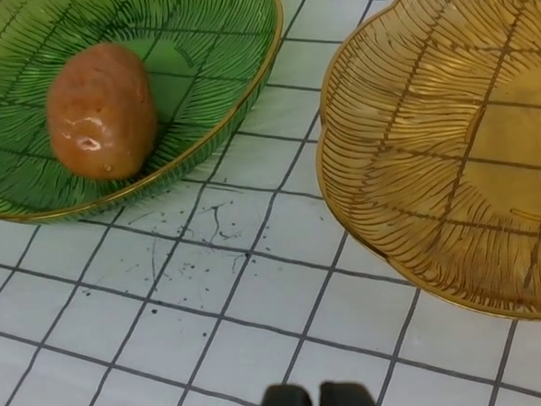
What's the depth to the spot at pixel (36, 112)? approximately 58.2 cm
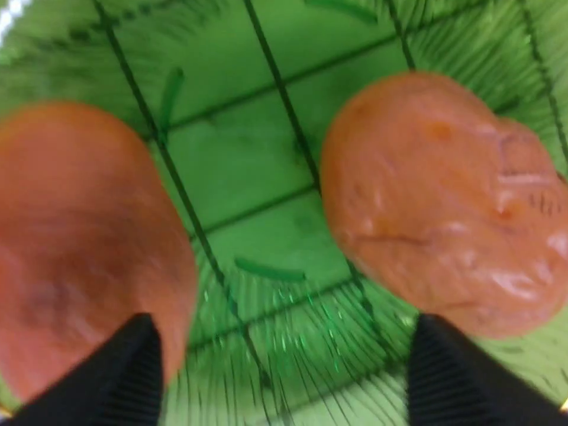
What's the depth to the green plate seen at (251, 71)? approximately 18.0 cm
